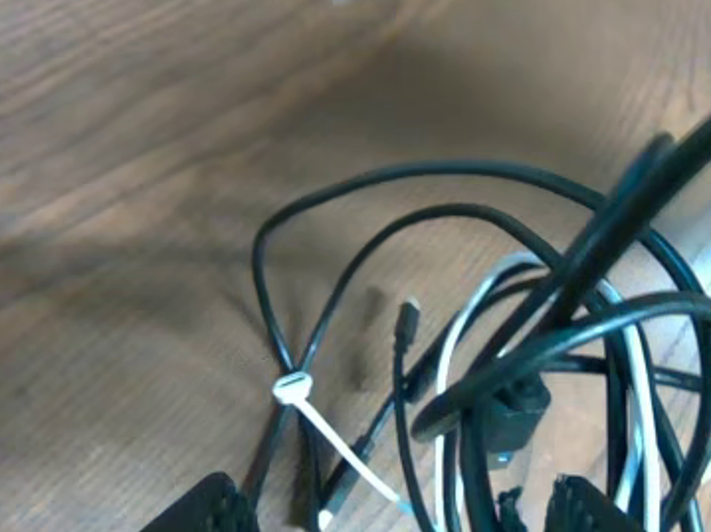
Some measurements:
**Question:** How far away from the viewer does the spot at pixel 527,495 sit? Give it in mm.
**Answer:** 308

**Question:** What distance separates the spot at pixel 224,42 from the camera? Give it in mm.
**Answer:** 342

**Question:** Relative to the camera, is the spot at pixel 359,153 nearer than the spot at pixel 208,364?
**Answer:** No

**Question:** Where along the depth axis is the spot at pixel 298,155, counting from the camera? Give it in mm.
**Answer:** 332

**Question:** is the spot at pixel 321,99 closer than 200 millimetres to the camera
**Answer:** No

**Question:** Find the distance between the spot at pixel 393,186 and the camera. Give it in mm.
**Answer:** 348

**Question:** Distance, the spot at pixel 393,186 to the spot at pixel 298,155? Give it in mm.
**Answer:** 53

